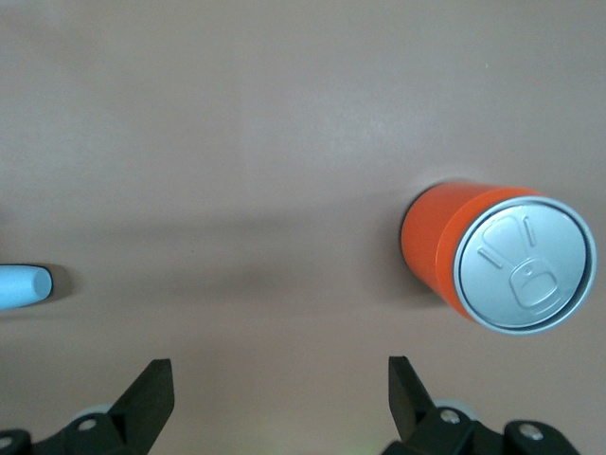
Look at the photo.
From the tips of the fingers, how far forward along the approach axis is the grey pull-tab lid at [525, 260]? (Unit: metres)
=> 0.251m.
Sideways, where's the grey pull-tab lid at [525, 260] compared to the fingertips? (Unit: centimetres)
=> 26.5cm right.
